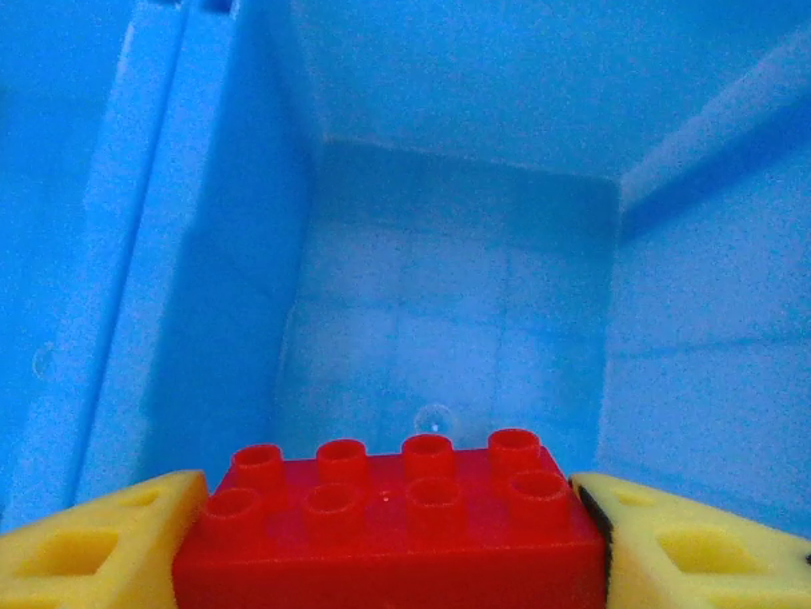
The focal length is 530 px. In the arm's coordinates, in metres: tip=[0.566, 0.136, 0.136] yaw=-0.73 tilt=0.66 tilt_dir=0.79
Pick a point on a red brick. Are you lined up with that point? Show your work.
Red brick: at (387, 524)
Going straight down, the gripper lands at: (386, 502)
Gap right in the picture ≈ -0.001 m
Gap up in the picture ≈ -0.001 m
Picture right, in the arm's axes = (cos(yaw), sin(yaw)) = (cos(-0.73), sin(-0.73)) = (0.745, -0.667)
Picture up, in the arm's axes = (-sin(yaw), cos(yaw)) = (0.667, 0.745)
Move = gap right × picture right + gap up × picture up = -0.001 × (0.745, -0.667) + (-0.001) × (0.667, 0.745) = (-0.001, 0.000) m
Goal = tip + move = (0.566, 0.136) + (-0.001, 0.000) = (0.565, 0.136) m
Distance to move = √((-0.001)² + 0.000²) = 0.001 m
Lined up (within 0.02 m)? 0.001 < 0.02, so yes
